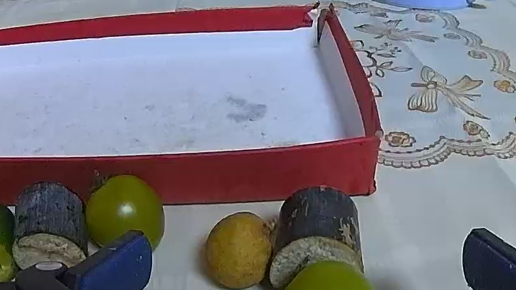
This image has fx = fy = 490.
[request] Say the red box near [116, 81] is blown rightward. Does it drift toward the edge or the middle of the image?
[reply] the middle
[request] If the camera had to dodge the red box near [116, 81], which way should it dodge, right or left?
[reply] right
